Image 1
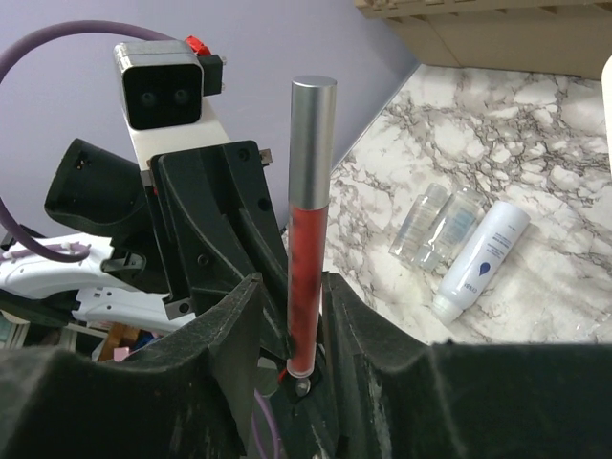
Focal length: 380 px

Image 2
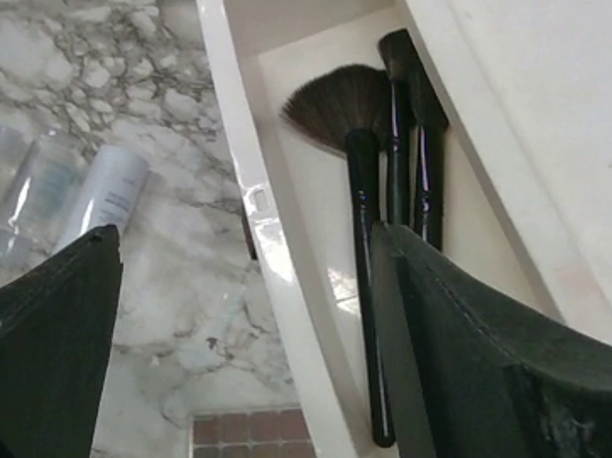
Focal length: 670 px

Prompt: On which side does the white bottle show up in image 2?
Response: left

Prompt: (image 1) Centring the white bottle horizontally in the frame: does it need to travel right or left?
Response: left

